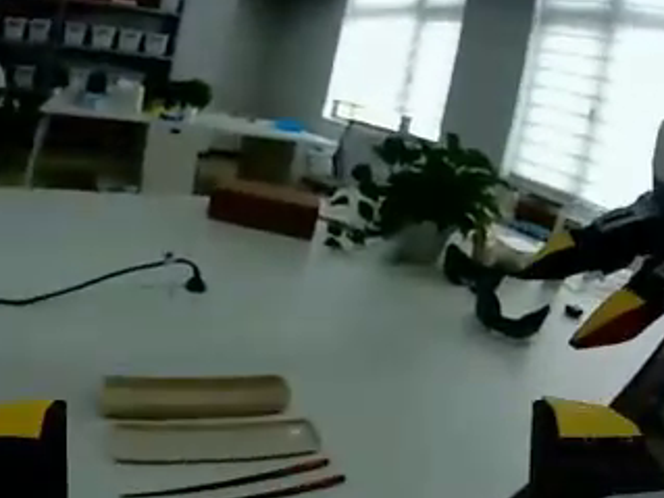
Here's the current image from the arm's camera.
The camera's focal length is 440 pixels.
Depth comparison between the surface at (427, 186) and the surface at (53, 19): which is farther?
the surface at (53, 19)
which one closer to camera, the surface at (346, 374) or the surface at (381, 59)?
the surface at (346, 374)
Estimate the camera's range to the surface at (396, 301). A rough figure will do.
0.9 meters
Estimate, in the real 3D scene, the distance from the surface at (346, 374) to the surface at (396, 301). A rough figure will do.
0.3 meters
For this image, determine the depth of the surface at (579, 42). A rough figure will do.
2.5 meters
